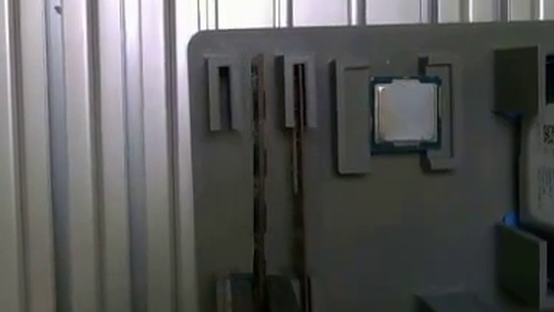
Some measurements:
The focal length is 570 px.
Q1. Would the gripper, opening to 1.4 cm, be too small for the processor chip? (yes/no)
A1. Yes.

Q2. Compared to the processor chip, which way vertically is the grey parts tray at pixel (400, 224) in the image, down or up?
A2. Down.

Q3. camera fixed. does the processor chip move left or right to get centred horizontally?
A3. Left.

